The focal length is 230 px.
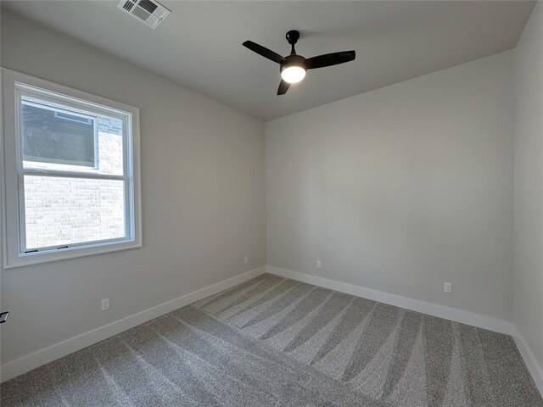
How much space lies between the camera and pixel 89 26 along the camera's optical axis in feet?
6.32

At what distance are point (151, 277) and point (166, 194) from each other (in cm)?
100

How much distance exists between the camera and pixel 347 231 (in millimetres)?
3342

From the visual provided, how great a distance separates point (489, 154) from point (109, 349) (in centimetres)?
426

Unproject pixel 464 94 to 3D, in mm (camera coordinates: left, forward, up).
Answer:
(-2119, 2477, 1197)

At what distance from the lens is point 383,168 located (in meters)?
3.03

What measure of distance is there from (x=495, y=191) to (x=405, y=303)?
1620 millimetres

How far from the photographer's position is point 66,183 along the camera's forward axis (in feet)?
6.85

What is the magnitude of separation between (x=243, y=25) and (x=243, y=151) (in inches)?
79.9

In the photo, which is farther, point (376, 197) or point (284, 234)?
point (284, 234)

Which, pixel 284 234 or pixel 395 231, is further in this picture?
pixel 284 234

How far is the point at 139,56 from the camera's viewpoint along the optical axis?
7.63ft

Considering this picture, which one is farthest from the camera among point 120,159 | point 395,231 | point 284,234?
point 284,234

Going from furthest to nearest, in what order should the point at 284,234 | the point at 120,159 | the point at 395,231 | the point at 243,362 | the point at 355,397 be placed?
the point at 284,234
the point at 395,231
the point at 120,159
the point at 243,362
the point at 355,397

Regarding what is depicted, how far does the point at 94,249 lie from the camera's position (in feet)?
7.25

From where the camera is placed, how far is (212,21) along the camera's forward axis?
6.13ft

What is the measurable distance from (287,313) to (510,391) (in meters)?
1.91

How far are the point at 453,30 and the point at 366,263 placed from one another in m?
2.66

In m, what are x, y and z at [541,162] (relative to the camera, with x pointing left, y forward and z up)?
(-2.00, 1.67, 0.30)

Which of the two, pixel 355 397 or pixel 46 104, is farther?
pixel 46 104

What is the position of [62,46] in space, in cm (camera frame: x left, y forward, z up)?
(187, 202, 141)

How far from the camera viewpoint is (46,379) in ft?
5.81

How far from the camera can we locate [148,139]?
262 cm
